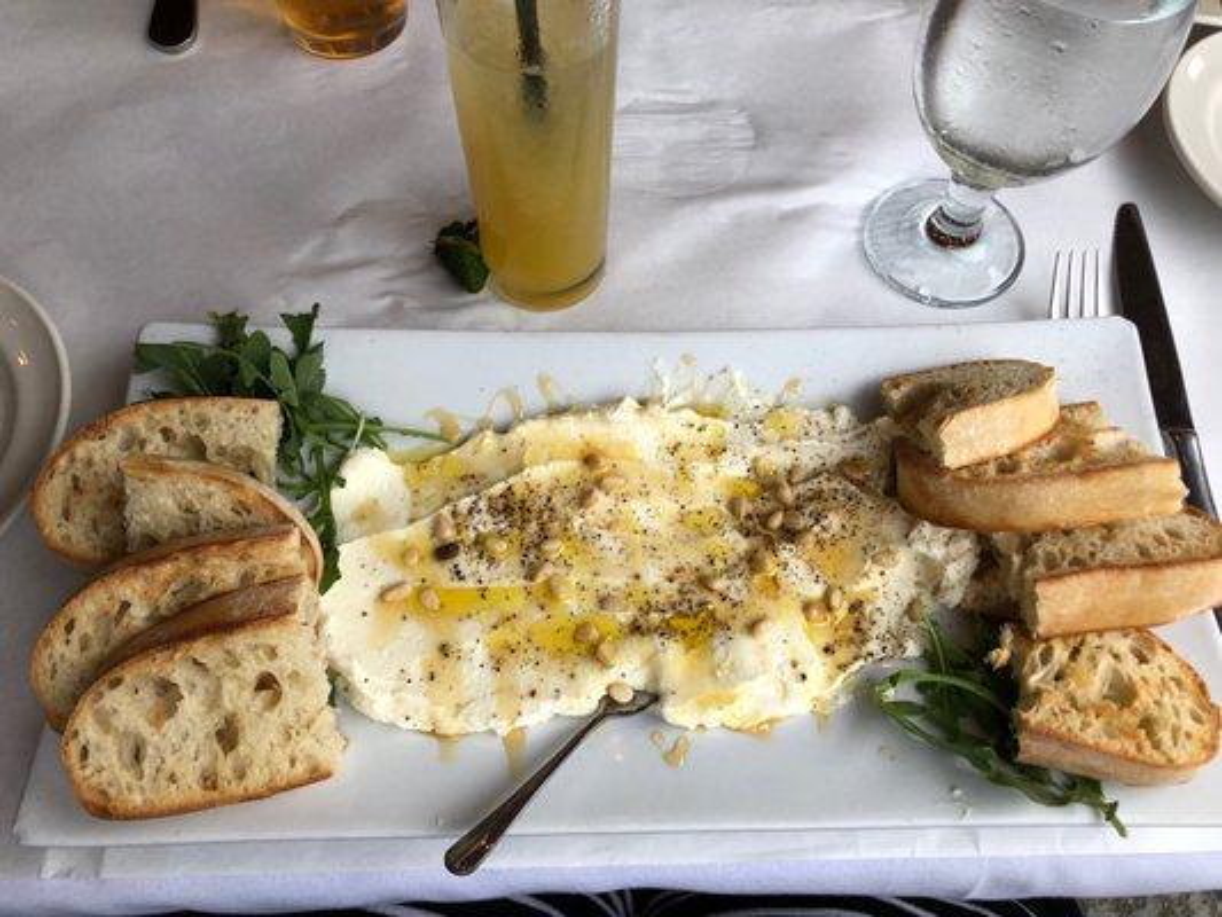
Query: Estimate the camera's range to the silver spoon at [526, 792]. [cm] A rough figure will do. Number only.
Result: 58
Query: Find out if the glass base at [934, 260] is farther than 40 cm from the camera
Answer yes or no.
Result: yes
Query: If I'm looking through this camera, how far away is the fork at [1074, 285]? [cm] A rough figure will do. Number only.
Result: 71
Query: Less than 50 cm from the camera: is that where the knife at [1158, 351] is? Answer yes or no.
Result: no
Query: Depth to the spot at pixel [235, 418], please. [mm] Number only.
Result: 624
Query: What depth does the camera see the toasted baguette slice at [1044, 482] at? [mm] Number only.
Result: 609
